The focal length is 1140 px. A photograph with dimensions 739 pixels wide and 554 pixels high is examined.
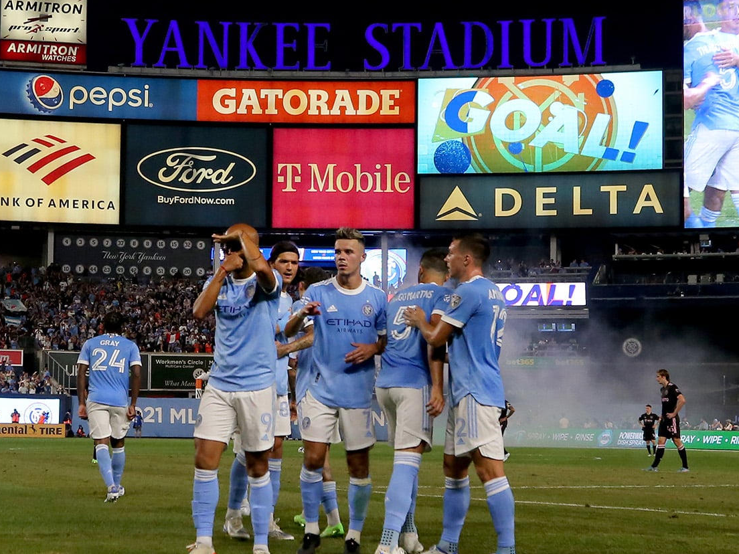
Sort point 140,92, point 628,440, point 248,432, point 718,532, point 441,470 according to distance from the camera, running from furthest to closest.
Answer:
point 140,92, point 628,440, point 441,470, point 718,532, point 248,432

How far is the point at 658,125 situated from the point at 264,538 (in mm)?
54193

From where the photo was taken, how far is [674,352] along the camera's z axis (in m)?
64.3

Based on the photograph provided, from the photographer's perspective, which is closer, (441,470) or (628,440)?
(441,470)

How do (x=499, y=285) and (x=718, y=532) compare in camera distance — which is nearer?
(x=718, y=532)

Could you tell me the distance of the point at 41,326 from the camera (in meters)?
57.4

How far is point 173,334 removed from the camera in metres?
57.0

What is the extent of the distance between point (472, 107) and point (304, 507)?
2066 inches

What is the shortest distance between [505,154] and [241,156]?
45.6 ft

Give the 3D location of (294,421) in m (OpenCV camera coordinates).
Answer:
(-0.90, 1.71, 13.55)

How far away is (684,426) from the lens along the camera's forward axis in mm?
52258

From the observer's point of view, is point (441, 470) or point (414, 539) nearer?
point (414, 539)

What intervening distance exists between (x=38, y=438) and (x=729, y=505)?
107 ft

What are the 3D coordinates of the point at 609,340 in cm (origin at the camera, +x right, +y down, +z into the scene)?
(1335, 356, 6401)

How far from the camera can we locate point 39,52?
6238 centimetres

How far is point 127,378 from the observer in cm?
1589

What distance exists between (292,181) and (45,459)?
35.9 meters

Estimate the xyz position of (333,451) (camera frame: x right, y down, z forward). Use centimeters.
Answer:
(-100, 487, 3173)

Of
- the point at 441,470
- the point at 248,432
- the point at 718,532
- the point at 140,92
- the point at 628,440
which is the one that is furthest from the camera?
the point at 140,92

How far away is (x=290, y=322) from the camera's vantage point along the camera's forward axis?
32.8 ft

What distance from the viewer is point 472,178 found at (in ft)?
198

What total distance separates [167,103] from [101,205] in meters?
6.53

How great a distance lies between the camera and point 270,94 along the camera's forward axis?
6124cm
